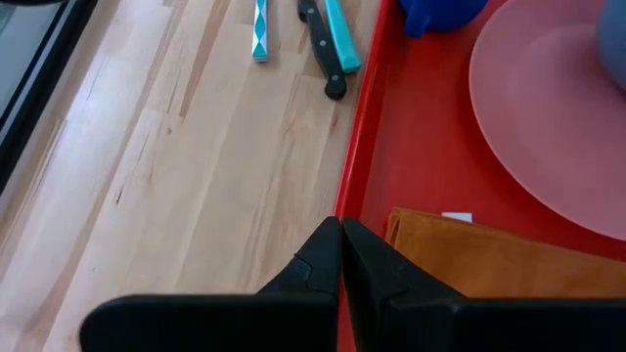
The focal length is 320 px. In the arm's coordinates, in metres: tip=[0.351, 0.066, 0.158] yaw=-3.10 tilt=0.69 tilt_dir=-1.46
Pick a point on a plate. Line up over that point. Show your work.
Plate: at (549, 102)
Spot straight below the gripper: (339, 266)
Offset right in the image ≈ 0.191 m
Offset up in the image ≈ 0.140 m
Image right, in the arm's axes = (cos(yaw), sin(yaw)) = (cos(-3.10), sin(-3.10)) = (-0.999, -0.042)
Image up, in the arm's axes = (-sin(yaw), cos(yaw)) = (0.042, -0.999)
Move = offset right × image right + offset up × image up = 0.191 × (-0.999, -0.042) + 0.140 × (0.042, -0.999) = (-0.185, -0.148) m
New position = tip + move = (0.351, 0.066) + (-0.185, -0.148) = (0.166, -0.082) m
Length of the move = √((-0.185)² + (-0.148)²) = 0.237 m
Lined up before moving (within 0.02 m)? 0.237 ≥ 0.02, so no
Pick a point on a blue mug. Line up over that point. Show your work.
Blue mug: at (446, 16)
Spot straight below the gripper: (339, 266)
Offset right in the image ≈ 0.103 m
Offset up in the image ≈ 0.218 m
Image right, in the arm's axes = (cos(yaw), sin(yaw)) = (cos(-3.10), sin(-3.10)) = (-0.999, -0.042)
Image up, in the arm's axes = (-sin(yaw), cos(yaw)) = (0.042, -0.999)
Move = offset right × image right + offset up × image up = 0.103 × (-0.999, -0.042) + 0.218 × (0.042, -0.999) = (-0.094, -0.222) m
New position = tip + move = (0.351, 0.066) + (-0.094, -0.222) = (0.257, -0.156) m
Length of the move = √((-0.094)² + (-0.222)²) = 0.241 m
Lined up before moving (within 0.02 m)? 0.241 ≥ 0.02, so no
